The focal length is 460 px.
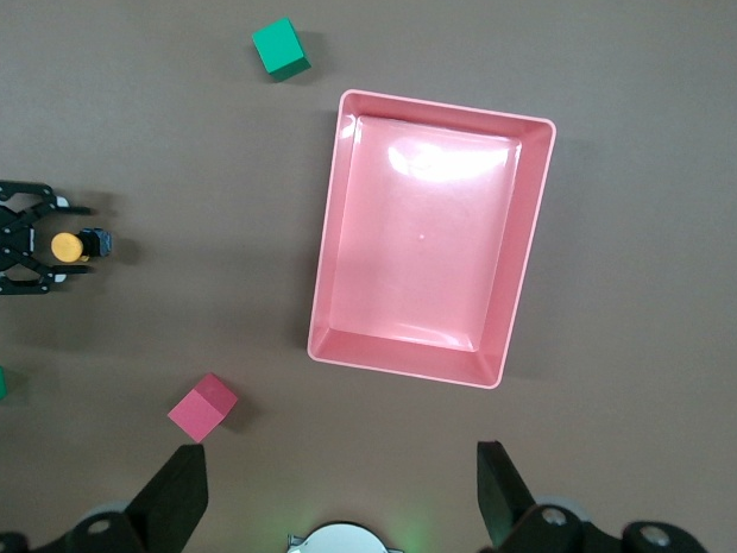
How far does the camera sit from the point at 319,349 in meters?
0.594

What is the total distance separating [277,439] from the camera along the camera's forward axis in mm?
705

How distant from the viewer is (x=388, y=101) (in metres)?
0.526

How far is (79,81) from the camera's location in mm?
622

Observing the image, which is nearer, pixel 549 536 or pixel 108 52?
pixel 549 536

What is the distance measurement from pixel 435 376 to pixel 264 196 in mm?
332

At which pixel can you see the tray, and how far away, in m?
[332, 245], 0.602 m

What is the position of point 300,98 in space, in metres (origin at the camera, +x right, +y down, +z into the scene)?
(-0.090, -0.235, 0.607)

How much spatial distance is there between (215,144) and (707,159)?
25.49 inches

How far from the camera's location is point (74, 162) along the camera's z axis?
0.644 metres

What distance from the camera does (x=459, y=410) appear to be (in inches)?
26.61

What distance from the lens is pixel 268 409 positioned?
0.697m

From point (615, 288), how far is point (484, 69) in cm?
34.2

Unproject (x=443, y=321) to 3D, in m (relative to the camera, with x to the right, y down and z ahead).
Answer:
(0.107, 0.064, 0.652)

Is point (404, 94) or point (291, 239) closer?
point (404, 94)

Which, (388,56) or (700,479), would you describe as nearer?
(388,56)

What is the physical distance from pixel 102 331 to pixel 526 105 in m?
0.682

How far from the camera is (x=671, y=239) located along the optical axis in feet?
1.996
